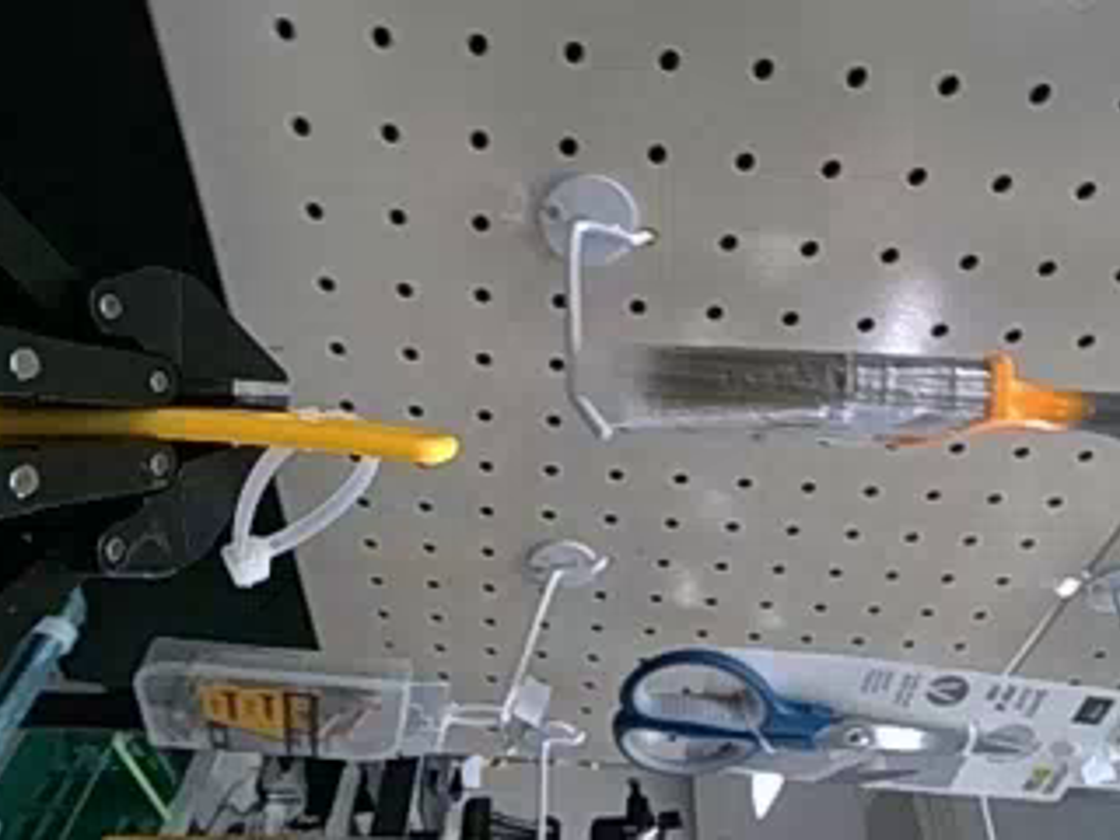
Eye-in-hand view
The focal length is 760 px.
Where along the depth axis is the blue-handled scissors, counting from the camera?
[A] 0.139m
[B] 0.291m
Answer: [B]
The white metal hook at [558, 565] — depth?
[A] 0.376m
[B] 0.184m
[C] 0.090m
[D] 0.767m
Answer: [A]
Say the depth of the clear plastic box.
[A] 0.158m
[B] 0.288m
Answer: [B]
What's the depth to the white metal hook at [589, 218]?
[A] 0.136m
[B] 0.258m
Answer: [B]
